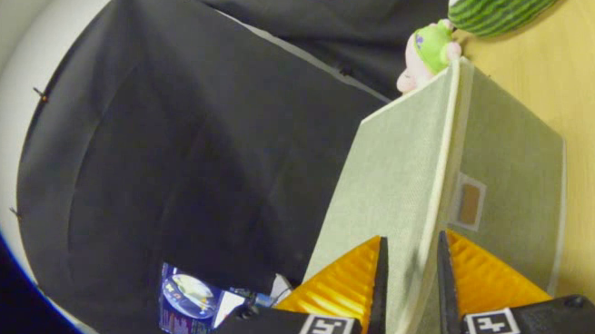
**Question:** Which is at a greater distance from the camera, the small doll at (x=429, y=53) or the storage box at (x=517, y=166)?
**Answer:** The small doll

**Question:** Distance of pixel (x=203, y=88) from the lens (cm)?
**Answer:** 99.4 cm

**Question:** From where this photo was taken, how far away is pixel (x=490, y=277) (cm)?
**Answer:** 8.9 cm

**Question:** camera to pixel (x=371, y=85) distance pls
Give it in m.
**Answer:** 1.048 m

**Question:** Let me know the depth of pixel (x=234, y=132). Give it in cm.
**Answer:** 101.8 cm

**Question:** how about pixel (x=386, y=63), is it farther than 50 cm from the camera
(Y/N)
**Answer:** Y

